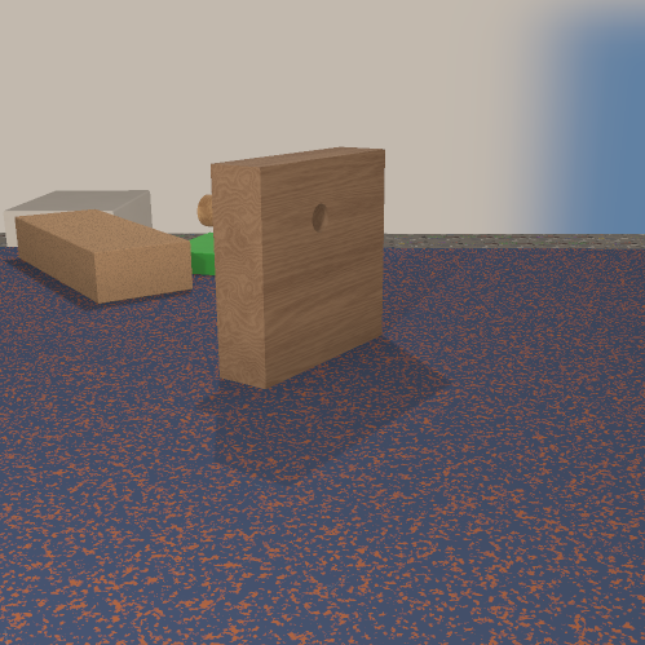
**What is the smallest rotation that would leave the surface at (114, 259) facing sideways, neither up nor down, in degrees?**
about 0 deg

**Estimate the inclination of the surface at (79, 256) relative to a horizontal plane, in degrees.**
about 90 deg

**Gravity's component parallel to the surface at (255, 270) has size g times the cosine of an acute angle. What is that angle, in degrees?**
about 0 deg

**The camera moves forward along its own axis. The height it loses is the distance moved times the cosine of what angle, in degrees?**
about 74 deg

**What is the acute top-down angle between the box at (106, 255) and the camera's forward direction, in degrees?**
about 34 deg

